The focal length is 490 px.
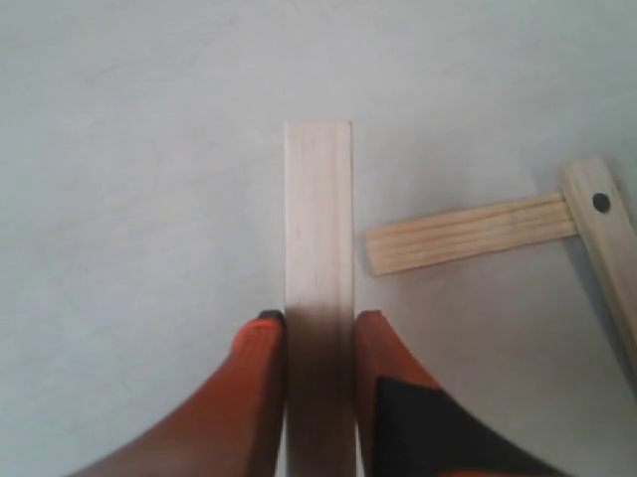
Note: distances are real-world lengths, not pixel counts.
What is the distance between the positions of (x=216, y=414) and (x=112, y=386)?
4.37 inches

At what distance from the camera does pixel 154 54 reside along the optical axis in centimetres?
20.2

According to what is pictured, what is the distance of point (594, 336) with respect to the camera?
0.630 ft

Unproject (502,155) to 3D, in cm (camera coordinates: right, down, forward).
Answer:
(7.9, -2.6, 20.9)

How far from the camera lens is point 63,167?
18.5cm

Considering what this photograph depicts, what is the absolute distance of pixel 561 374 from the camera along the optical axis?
18.5cm

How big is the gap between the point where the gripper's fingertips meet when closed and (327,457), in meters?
0.026

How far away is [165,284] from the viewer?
0.177 meters

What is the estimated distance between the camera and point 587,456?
0.180 metres

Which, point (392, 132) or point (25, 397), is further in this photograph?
point (392, 132)

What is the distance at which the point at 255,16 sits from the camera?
0.213 m

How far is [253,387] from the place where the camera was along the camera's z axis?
0.080 m

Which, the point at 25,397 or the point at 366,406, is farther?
the point at 25,397

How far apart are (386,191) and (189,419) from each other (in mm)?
143

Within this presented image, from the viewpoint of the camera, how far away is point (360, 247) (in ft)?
0.624

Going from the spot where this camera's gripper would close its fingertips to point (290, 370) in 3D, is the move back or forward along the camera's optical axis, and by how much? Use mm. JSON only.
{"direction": "back", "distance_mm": 32}

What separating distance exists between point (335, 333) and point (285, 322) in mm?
12

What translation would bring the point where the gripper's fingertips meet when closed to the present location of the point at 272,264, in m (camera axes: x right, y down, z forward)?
(-0.018, -0.014, 0.065)

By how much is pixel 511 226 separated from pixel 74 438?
0.571 ft

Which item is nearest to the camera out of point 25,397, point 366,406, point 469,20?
point 366,406

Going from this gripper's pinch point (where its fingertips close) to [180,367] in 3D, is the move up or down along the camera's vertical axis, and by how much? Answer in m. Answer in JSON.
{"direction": "down", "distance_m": 0.020}

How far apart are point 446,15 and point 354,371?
19.1 centimetres

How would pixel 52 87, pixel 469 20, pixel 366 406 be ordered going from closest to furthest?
pixel 366 406 < pixel 52 87 < pixel 469 20

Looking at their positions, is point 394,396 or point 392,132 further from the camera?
point 392,132

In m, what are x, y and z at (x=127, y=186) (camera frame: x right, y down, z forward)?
(-0.071, -0.011, 0.186)

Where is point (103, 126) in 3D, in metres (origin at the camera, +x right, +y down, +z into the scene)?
(-0.083, -0.035, 0.191)

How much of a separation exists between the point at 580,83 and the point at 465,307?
12.0 centimetres
